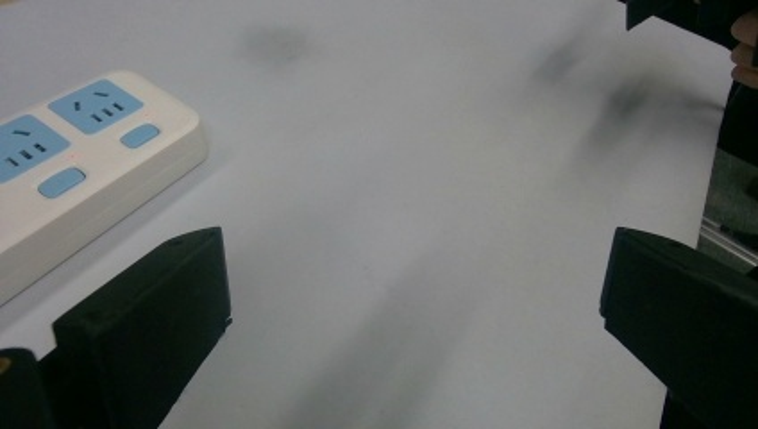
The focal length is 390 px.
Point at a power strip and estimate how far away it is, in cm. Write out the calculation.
Pixel: (104, 143)
Opposite edges: (28, 109), (110, 226)
Size in pixels = sqrt((110 - 28)**2 + (226 - 109)**2) = 143 px
Real size ~ 7.5 cm
Distance = focal length * real size / size in pixels = 390 * 7.5 / 143 = 20.5 cm
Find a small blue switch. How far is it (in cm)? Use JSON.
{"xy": [70, 177], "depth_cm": 18.2}
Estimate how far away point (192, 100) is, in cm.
26.3
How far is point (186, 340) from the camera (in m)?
0.073
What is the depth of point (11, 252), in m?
0.161
